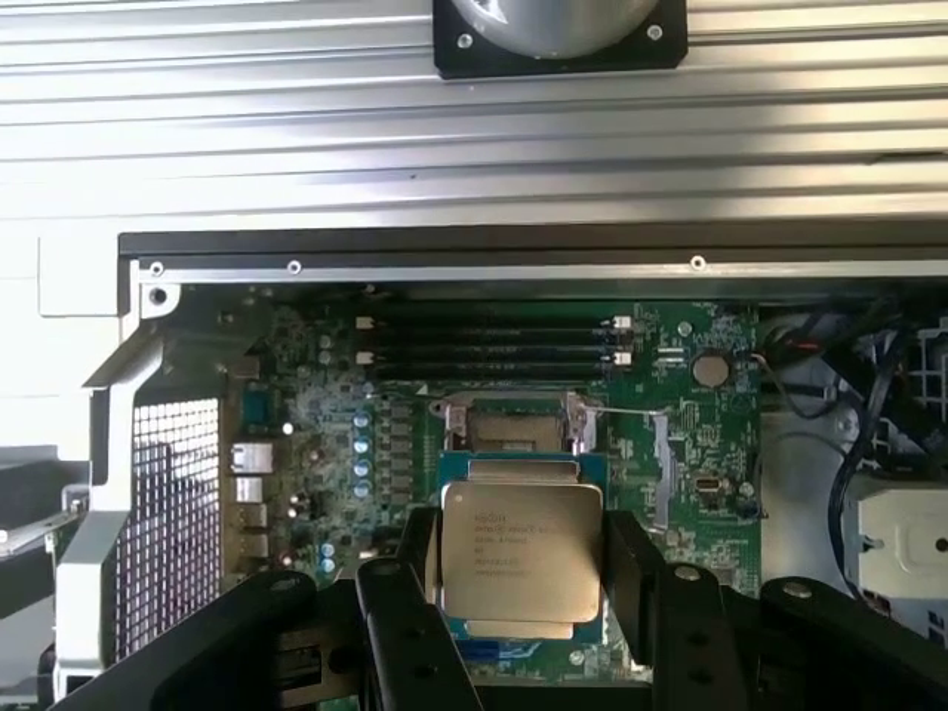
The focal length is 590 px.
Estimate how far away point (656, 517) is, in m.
0.344
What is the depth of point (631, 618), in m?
0.111
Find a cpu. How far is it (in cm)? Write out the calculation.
Position in the image: (519, 553)
Endpoints: (517, 639), (524, 455)
Apparent size = sqrt((524 - 517)**2 + (639 - 455)**2) = 184 px
Actual size ~ 4.3 cm
Depth = focal length * actual size / apparent size = 590 * 4.3 / 184 = 13.8 cm
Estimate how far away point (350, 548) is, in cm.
35.1
